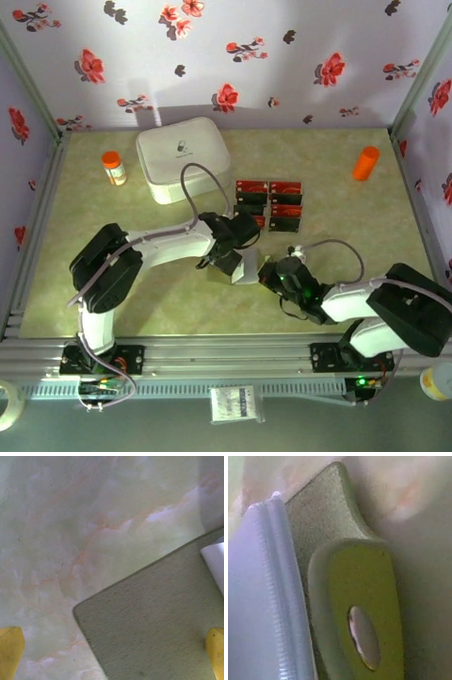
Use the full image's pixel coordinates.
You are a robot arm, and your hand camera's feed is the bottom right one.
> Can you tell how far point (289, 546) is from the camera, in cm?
10.3 cm
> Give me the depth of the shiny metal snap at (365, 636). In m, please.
0.072 m
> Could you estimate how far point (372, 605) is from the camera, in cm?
8.0 cm
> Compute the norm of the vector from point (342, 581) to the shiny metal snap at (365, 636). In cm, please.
1.0 cm
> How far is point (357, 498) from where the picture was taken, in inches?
4.6 in
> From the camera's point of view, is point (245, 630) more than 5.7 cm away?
yes
